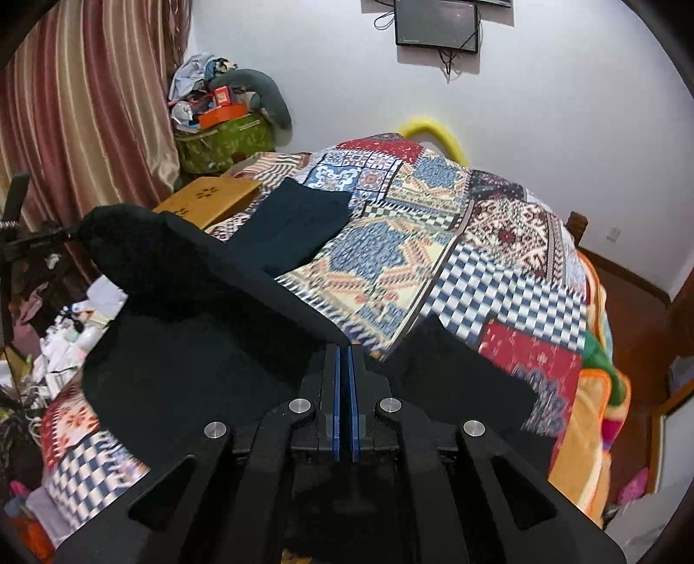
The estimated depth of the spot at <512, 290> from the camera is 0.331 m.
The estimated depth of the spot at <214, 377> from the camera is 0.213 m.
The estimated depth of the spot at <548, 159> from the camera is 0.934 m.
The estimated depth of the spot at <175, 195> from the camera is 0.796 m.
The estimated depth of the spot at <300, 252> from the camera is 0.385 m.
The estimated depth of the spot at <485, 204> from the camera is 0.486 m.
